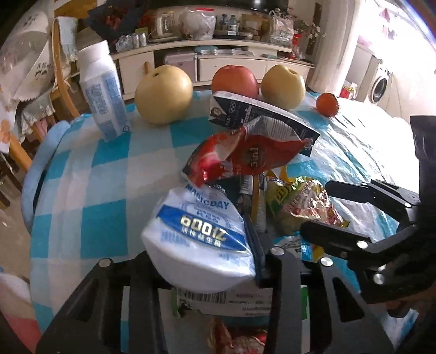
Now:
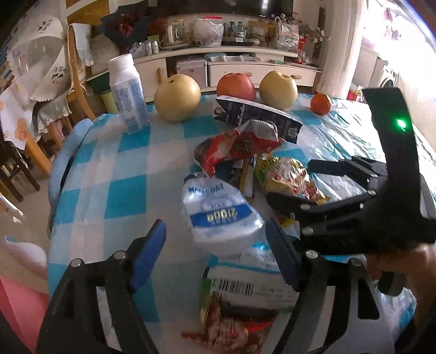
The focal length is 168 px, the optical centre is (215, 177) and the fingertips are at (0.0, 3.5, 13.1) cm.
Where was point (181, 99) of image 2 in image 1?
[169, 95]
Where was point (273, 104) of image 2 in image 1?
[280, 104]
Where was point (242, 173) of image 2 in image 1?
[253, 202]
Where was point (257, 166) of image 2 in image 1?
[269, 191]
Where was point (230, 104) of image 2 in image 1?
[233, 104]
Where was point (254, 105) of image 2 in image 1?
[261, 106]
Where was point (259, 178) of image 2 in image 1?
[273, 210]
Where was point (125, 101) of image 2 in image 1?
[98, 101]
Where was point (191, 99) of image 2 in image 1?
[181, 96]
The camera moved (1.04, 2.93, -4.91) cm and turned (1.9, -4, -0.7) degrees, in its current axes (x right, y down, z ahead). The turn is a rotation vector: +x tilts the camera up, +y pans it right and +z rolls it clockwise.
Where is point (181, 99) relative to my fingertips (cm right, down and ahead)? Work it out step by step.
Match in image 1: (169, 95)
Lens distortion: too large to triangulate
Estimated depth ≈ 23.4 cm
Right of the camera ≈ -5.2 cm
Down from the camera ≈ -12.1 cm
Offset = (right, down, depth) − fingertips = (-5.2, -12.1, 23.4) − (0.0, 3.5, 13.1) = (-5.2, -15.6, 10.3) cm
Is that point where the fingertips would close? no
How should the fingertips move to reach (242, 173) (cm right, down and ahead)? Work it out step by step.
Match in image 1: (253, 202)
Lens distortion: small
Corrected for the turn = (253, 202) rotated by (-1.9, 4, 0.7) degrees = (265, 209)
Shift in y = 209 − 173 = 36 px
Pixels from centre = 209 − 177 = 32 px
Depth = (focal length × move down − pixels from centre × move ahead) ÷ shift = (168 × 2.93 − 32 × (-4.91)) ÷ 36 = (492.24 − (-157.12)) ÷ 36 = 649.36 ÷ 36 = 18.0 cm
Right of the camera = (x − centre x) × depth ÷ focal length = (242 − 215) × 18.0 ÷ 168 = 2.9 cm
Down from the camera = (y − centre y) × depth ÷ focal length = (173 − 177) × 18.0 ÷ 168 = -0.4 cm
Offset = (right, down, depth) − fingertips = (2.9, -0.4, 18.0) − (0.0, 3.5, 13.1) = (2.9, -3.9, 4.9) cm
Is that point where the fingertips would close? no
